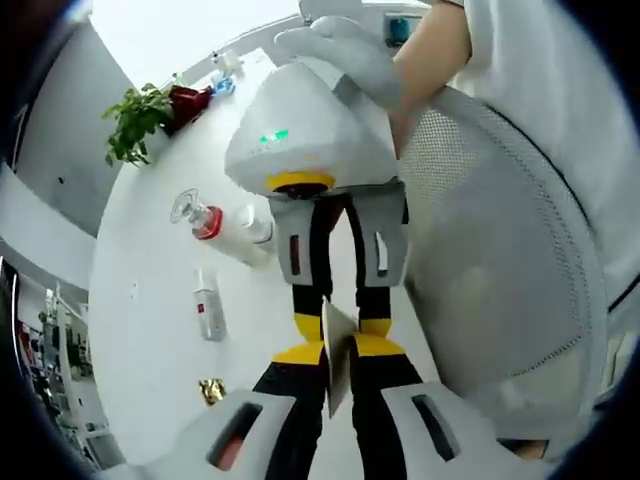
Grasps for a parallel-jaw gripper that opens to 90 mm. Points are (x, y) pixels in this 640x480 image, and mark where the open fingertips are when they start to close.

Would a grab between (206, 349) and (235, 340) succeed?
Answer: No

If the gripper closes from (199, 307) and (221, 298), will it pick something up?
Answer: Yes

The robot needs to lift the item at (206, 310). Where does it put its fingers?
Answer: [[195, 309], [223, 279]]

